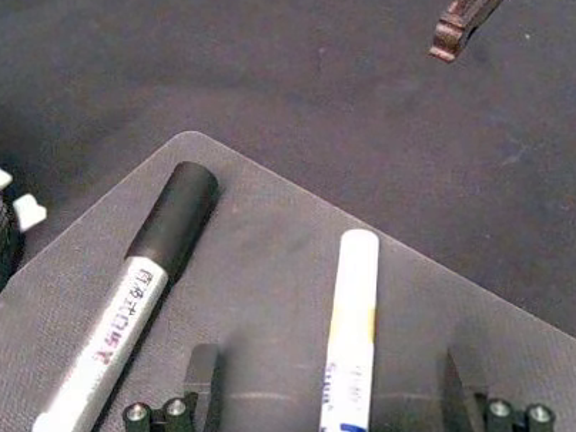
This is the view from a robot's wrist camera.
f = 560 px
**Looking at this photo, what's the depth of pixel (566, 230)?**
Maybe 0.223 metres.

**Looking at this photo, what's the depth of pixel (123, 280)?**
Maybe 0.195 metres.

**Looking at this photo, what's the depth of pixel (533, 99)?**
Maybe 0.267 metres.

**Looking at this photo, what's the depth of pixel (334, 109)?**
Maybe 0.267 metres.

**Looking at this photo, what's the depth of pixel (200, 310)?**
Maybe 0.207 metres.

